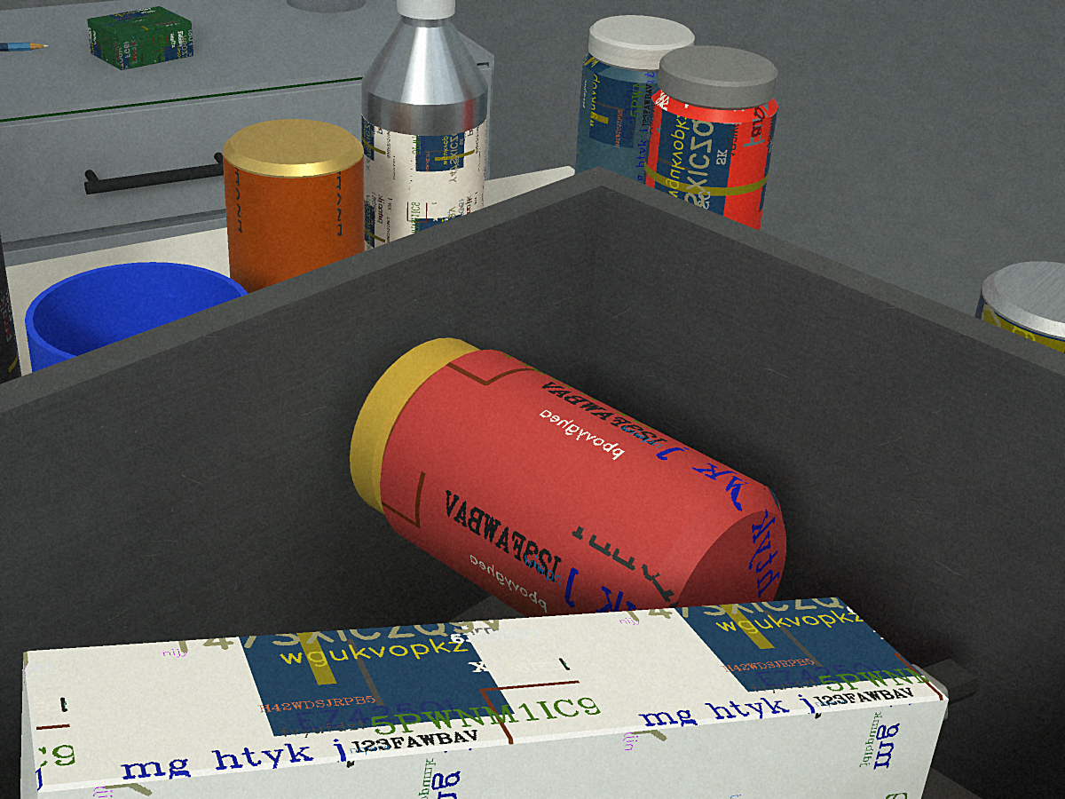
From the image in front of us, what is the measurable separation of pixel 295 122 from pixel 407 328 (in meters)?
0.253

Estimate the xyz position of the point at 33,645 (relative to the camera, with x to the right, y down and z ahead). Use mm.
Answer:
(-146, 72, 422)

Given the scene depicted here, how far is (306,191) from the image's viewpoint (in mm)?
662

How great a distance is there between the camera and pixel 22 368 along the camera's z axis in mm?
728

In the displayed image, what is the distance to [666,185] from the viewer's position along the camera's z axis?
755 millimetres

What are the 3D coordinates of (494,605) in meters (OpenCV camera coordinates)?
(-0.015, 0.083, 0.585)

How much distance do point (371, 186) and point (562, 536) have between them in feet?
1.362

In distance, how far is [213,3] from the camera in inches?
59.53

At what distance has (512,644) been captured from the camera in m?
0.313

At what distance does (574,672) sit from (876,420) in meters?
0.213

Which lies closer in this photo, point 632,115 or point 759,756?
point 759,756

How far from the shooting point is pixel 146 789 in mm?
254

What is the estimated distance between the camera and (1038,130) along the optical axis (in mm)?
3001

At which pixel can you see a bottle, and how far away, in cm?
(422, 126), 75.1 cm

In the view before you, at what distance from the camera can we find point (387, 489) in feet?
1.491

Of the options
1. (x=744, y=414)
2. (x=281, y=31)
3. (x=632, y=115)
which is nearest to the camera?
(x=744, y=414)

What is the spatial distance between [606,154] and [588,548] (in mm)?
464

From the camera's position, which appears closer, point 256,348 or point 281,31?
point 256,348
